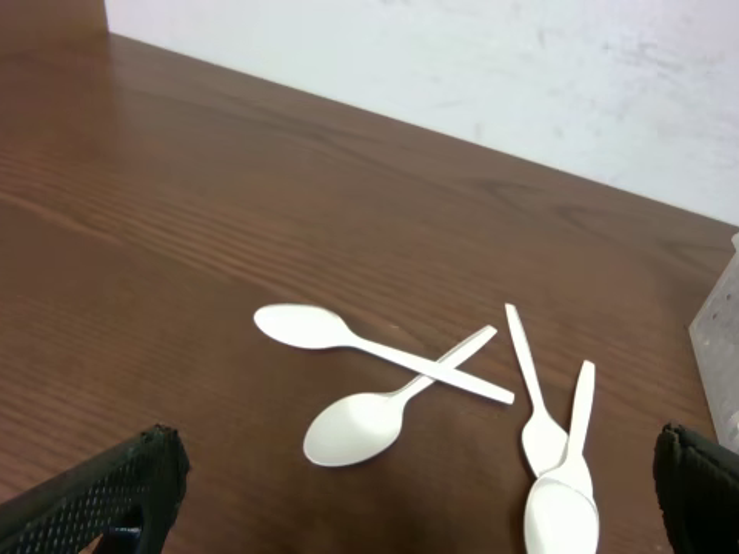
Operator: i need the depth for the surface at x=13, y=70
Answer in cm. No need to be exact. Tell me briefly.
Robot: About 55 centimetres.
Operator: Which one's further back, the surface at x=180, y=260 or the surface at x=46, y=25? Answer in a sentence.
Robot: The surface at x=46, y=25 is further away.
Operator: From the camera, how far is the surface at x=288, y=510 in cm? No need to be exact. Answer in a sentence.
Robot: It's roughly 24 centimetres from the lens.
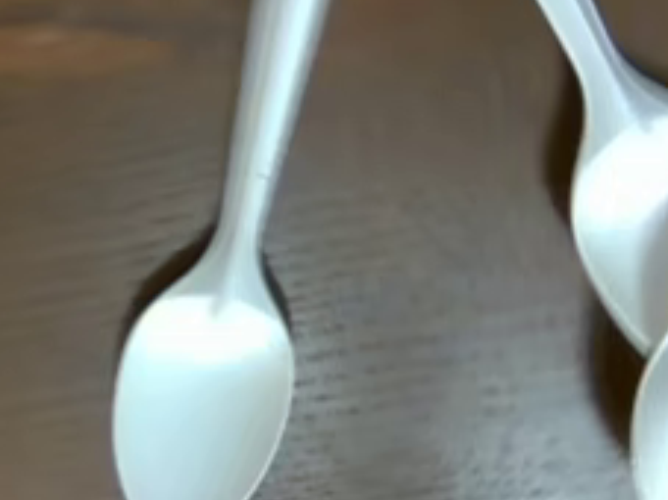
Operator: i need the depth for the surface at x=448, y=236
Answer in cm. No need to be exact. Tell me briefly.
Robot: About 21 centimetres.
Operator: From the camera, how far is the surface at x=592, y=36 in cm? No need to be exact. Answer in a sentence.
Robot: It's roughly 19 centimetres from the lens.
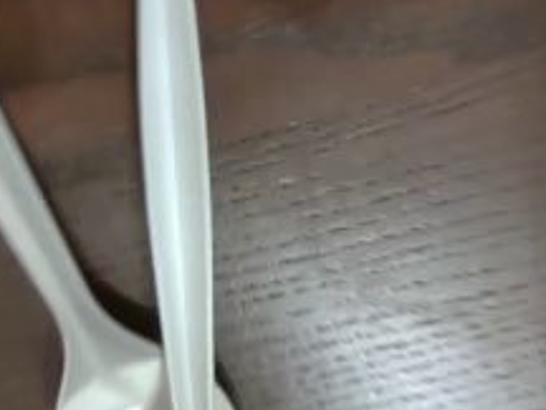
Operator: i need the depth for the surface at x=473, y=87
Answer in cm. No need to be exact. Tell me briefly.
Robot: About 15 centimetres.
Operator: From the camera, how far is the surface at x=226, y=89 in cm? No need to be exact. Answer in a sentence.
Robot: It's roughly 15 centimetres from the lens.
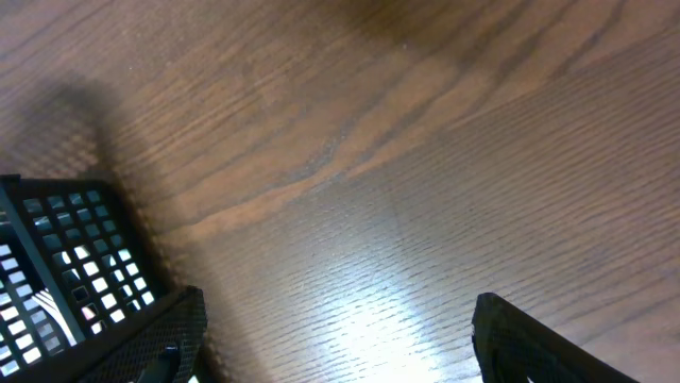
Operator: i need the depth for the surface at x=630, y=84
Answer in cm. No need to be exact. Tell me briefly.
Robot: About 20 centimetres.
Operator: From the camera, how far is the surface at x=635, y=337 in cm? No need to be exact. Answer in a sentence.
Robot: It's roughly 22 centimetres from the lens.
